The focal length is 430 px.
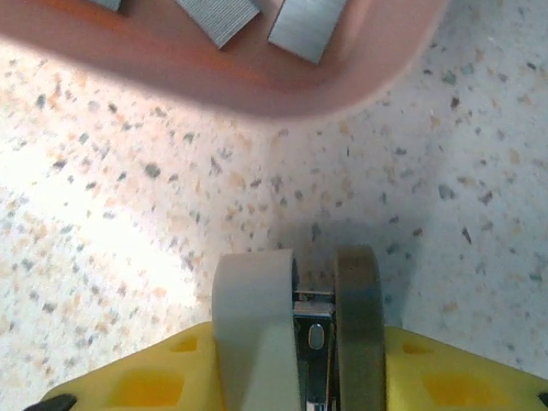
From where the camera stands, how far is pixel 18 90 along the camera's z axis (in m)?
0.10

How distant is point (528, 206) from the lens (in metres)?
0.10

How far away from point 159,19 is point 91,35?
0.052ft

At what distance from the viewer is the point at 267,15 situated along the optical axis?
9.3 cm

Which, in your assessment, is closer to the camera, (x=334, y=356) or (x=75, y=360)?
(x=334, y=356)

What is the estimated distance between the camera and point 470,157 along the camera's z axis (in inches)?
3.88

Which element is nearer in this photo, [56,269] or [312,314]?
[312,314]

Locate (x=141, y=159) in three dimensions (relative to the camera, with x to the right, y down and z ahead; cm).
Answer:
(-3.2, -1.1, 10.5)

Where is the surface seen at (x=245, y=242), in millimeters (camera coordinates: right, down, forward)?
(-7, 9, 107)

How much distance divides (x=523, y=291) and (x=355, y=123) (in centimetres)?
6.0

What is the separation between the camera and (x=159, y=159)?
105 millimetres

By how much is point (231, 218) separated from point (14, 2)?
0.222ft

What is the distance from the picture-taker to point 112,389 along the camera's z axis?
68 mm

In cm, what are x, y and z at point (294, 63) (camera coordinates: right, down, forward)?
(0.5, -3.1, 9.4)

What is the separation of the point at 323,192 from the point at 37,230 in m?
0.07

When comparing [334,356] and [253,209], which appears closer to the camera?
[334,356]

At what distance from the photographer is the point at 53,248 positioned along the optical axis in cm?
11.2

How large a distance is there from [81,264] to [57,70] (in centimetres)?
4.8

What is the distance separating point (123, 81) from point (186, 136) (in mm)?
19

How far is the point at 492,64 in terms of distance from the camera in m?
0.09

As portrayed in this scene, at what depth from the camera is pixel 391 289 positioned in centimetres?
10.7
